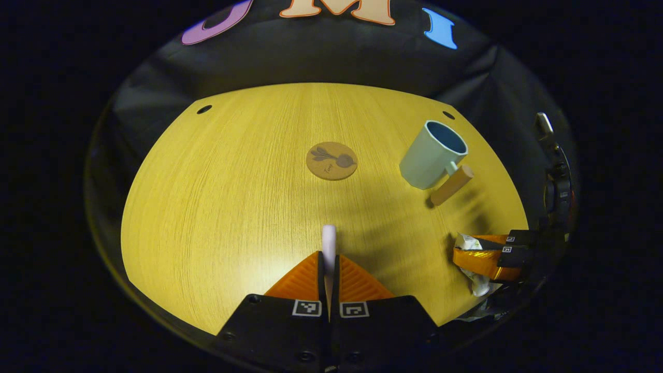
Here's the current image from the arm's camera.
Behind the point at (460, 262), at a greater camera distance, sits the point at (422, 111), by 27.6 centimeters.
Behind the point at (247, 240), at a greater camera distance, sits the point at (212, 156), by 6.9 centimeters.
Between the point at (218, 178) and the point at (212, 228), the nearer to the camera turns out to be the point at (212, 228).
The distance of the point at (460, 262) from the point at (247, 240) is about 26.8 centimeters.
distance from the point at (218, 178) to the point at (273, 218) is roughly 12.4 centimeters
